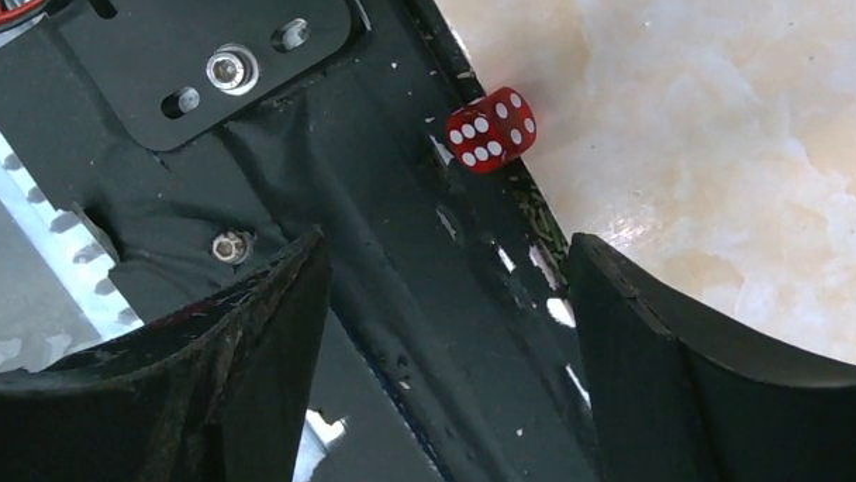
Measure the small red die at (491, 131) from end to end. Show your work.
Physical size ~ 2.4 cm
Edges: (452, 151), (531, 111)
Size in the image = sqrt((531 - 452)**2 + (151 - 111)**2) = 89 px
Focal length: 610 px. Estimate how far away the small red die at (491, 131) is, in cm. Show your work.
Distance from the camera = focal length * physical size / size in the image = 610 * 2.4 / 89 = 16.4 cm
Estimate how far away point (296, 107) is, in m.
0.170
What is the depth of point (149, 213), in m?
0.172
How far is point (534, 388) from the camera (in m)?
0.187
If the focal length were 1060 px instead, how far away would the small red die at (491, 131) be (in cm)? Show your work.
Distance from the camera = focal length * physical size / size in the image = 1060 * 2.4 / 89 = 28.6 cm
